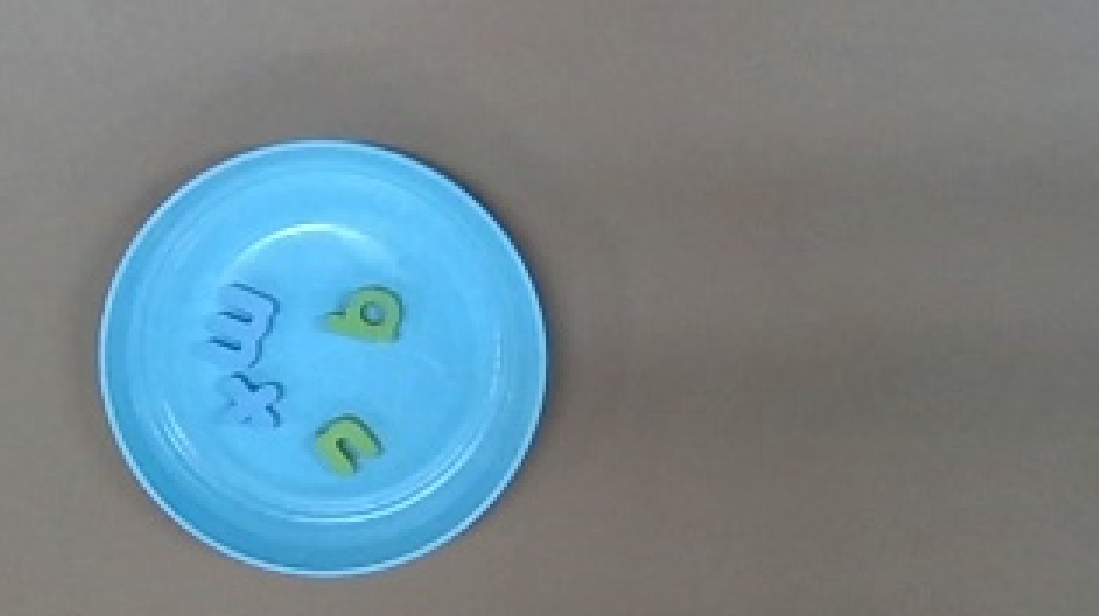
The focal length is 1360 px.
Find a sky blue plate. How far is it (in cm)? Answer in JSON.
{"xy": [470, 383], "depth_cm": 62.8}
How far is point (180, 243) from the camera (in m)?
0.611
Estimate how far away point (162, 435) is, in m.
0.624
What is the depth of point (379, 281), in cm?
62.2
